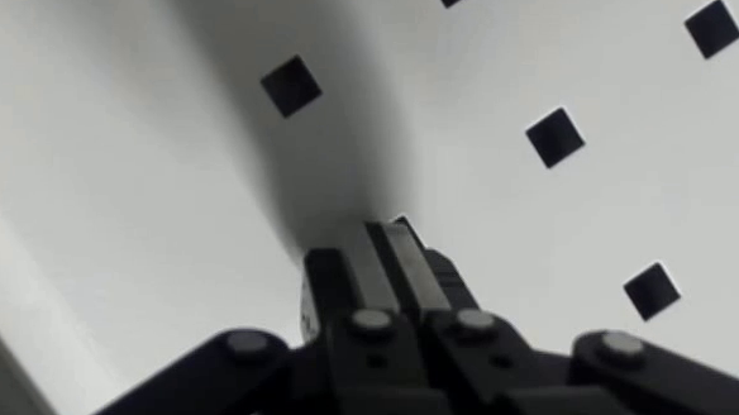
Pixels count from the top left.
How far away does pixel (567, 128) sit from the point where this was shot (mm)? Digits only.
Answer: 198
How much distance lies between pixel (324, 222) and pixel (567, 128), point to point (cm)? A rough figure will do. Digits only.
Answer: 6
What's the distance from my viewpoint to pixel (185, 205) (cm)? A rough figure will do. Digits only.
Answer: 18
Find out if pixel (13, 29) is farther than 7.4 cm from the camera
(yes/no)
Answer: Yes.
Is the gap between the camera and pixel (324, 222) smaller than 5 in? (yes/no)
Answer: No.
